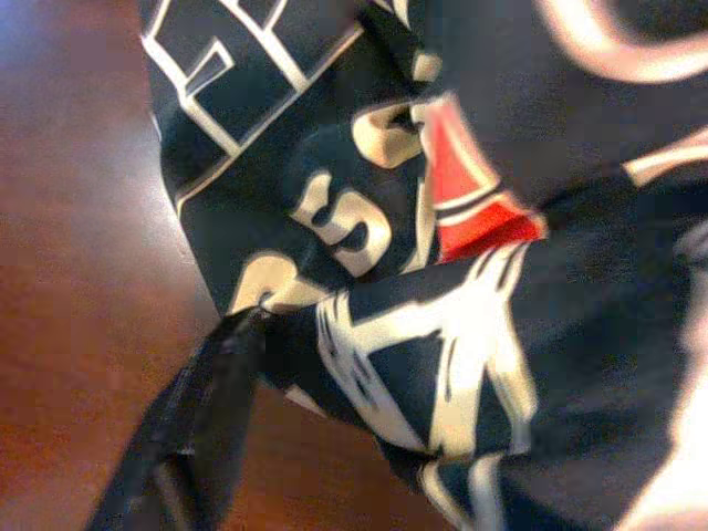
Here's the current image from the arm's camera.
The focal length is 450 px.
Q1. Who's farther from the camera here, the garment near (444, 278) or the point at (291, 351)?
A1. The point at (291, 351).

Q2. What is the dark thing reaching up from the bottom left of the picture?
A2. It looks like a dark, blurry gripper finger touching the edge of the fabric.

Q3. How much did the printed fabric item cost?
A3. The photo doesn't show a price, so I can't tell what it cost.

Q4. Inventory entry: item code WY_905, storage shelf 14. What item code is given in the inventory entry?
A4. The item code is WY_905.

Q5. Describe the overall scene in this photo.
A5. A crumpled dark fabric item with cream lettering and shapes and a patch of red lies on a reddish-brown surface. A dark, blurry object reaches in from the bottom left and touches the edge of the fabric. The picture is close up and somewhat blurred.

